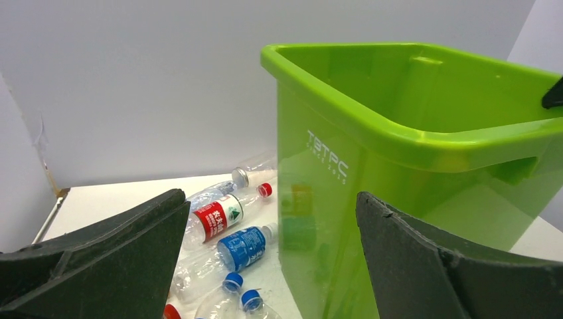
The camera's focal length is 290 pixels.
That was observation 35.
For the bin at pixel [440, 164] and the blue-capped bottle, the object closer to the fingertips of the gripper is the bin.
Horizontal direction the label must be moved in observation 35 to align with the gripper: right.
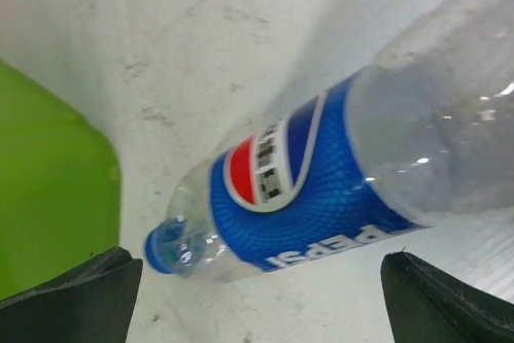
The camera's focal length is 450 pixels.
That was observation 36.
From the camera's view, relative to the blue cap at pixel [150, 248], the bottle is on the right.
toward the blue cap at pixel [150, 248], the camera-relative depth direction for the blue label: farther
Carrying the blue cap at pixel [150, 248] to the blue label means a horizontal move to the right in the frame.
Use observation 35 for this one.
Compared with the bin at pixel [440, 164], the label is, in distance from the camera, farther.
